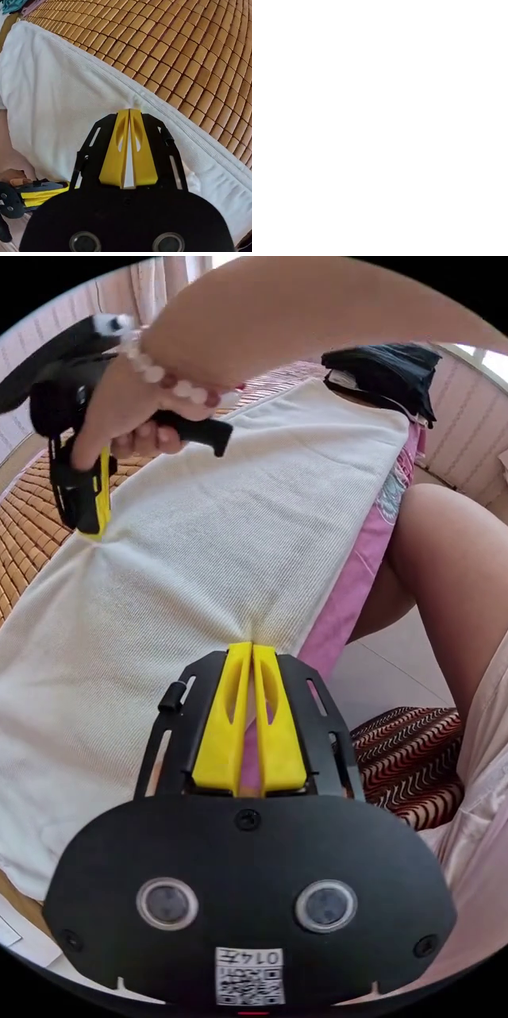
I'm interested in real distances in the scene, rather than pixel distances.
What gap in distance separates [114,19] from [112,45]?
6.7cm

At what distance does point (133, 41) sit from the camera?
175mm

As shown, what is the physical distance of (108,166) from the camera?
0.070 metres

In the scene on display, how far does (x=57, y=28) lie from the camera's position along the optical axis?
0.668 ft

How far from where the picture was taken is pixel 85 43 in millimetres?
193

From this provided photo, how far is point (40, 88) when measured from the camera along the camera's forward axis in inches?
8.11

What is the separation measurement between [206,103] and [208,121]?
0.030 meters

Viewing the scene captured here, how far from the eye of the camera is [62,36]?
0.204 m

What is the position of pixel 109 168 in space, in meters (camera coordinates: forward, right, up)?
(0.069, -0.010, -0.026)

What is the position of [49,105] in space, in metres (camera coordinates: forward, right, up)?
(0.211, -0.160, 0.038)

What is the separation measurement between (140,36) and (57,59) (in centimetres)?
17.4

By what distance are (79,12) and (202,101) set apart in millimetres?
348

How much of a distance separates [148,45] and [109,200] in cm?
22.1

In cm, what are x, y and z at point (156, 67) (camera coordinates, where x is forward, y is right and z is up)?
(17.5, 5.1, 9.7)

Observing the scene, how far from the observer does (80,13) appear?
0.187 metres

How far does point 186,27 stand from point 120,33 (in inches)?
5.22

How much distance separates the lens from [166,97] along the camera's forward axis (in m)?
0.177

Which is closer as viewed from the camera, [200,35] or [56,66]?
[200,35]

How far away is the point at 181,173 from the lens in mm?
64
